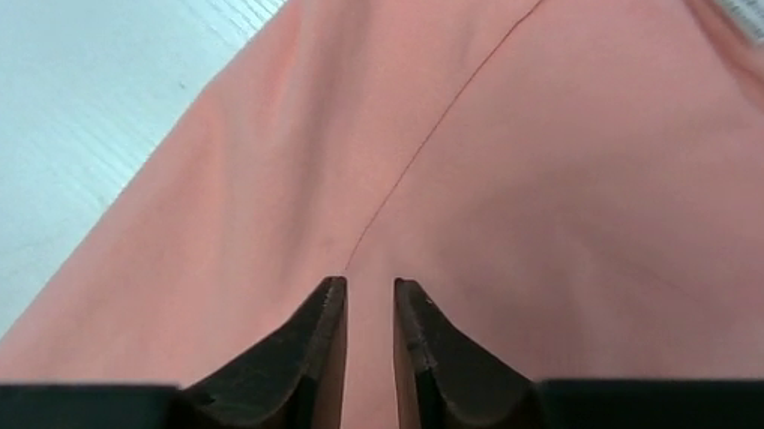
Given the gripper's current pointing direction, how far ahead of the fingertips is the pink cloth at (x=502, y=105)? Answer: 72 mm ahead.
pointing line of jaws within 30 mm of the pink cloth at (x=502, y=105)
Answer yes or no. Answer: no
